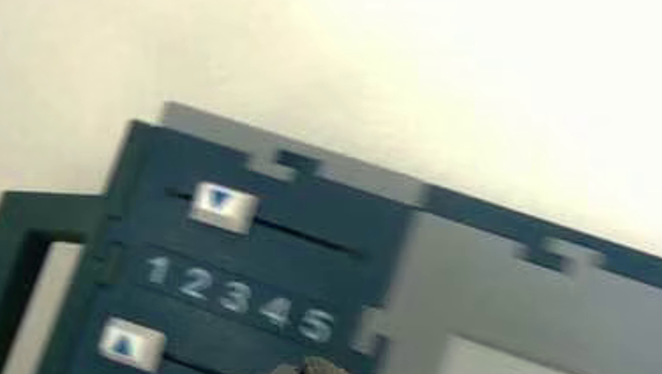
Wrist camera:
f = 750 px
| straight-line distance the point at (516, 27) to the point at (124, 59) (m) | 0.193 |
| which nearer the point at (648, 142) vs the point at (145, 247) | point at (145, 247) |
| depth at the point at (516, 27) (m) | 0.379 |
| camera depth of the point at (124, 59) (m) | 0.377 |
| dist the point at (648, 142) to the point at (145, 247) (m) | 0.238 |
